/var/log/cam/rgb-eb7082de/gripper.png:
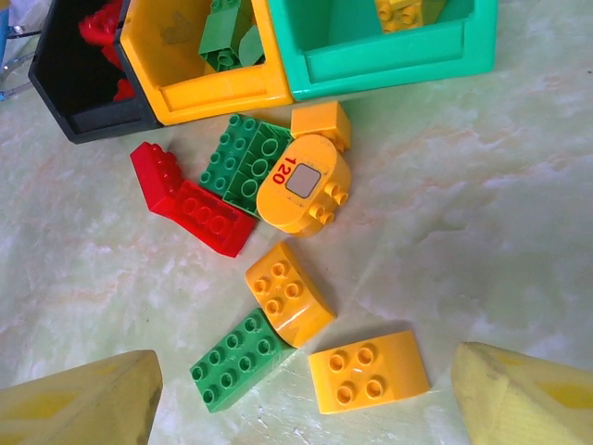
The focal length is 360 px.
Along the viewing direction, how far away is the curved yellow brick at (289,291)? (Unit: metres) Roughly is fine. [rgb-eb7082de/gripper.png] ~0.22 metres.
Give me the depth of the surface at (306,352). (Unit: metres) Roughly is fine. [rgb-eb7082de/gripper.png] ~0.22 metres.
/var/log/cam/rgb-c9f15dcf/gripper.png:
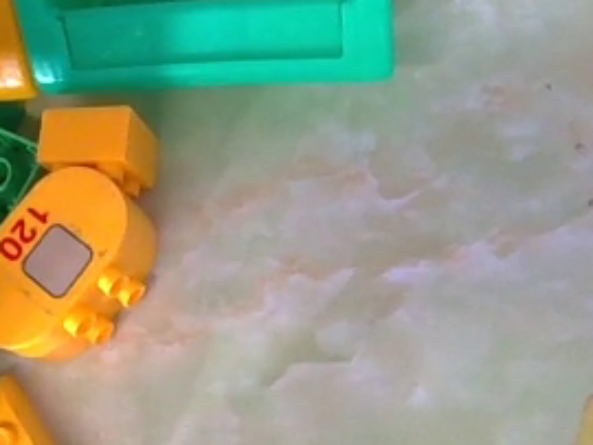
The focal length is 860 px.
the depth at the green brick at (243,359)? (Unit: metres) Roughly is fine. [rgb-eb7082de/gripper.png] ~0.22 metres.
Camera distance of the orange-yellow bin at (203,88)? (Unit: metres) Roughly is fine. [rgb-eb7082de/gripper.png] ~0.26 metres.
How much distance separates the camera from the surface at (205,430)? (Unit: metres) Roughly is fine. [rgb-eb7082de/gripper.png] ~0.24 metres.
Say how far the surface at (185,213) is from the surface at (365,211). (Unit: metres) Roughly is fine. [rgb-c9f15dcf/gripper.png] ~0.06 metres.
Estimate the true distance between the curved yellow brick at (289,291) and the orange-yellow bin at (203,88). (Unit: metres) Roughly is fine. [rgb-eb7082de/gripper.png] ~0.16 metres.
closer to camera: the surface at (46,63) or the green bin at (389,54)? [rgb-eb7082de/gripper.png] The green bin at (389,54).
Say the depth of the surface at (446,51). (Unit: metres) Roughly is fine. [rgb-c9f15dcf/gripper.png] ~0.30 metres.
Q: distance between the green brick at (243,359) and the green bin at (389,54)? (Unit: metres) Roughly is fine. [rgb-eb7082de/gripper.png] ~0.20 metres.
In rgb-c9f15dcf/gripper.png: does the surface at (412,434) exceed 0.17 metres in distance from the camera Yes.
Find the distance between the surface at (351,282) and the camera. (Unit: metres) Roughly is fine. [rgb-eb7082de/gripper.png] ~0.22 metres.
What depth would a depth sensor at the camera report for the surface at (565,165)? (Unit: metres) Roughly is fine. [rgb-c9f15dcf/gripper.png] ~0.28 metres.
